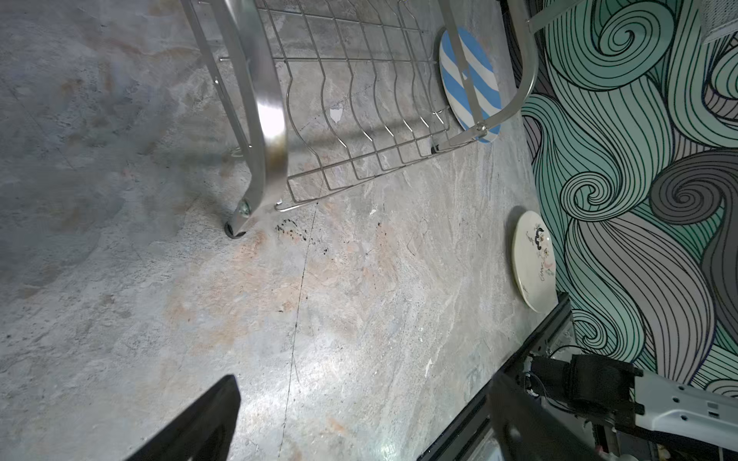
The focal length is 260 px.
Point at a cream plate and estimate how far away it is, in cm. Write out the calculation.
Pixel: (533, 260)
Opposite edges: (527, 211), (539, 312)
Size in the image = sqrt((539 - 527)**2 + (312 - 211)**2) = 102 px
Real size ~ 20.6 cm
Distance = focal length * real size / size in the image = 260 * 20.6 / 102 = 52.5 cm
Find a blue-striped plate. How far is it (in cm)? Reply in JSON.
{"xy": [486, 86], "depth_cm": 52.1}
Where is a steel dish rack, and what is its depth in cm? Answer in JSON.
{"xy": [271, 120], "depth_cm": 10.0}
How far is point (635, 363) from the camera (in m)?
0.609
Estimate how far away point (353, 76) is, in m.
0.318
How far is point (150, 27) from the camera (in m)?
0.199
